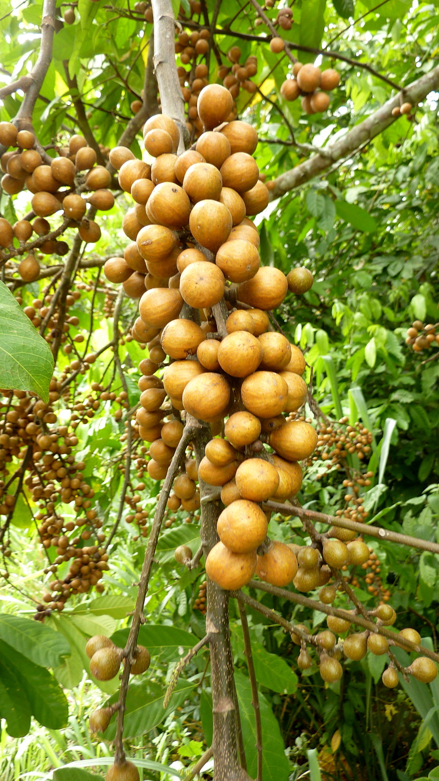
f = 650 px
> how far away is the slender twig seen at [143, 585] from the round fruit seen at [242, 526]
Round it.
around 9cm
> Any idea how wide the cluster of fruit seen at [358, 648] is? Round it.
around 6cm
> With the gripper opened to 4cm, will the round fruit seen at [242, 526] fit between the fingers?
yes
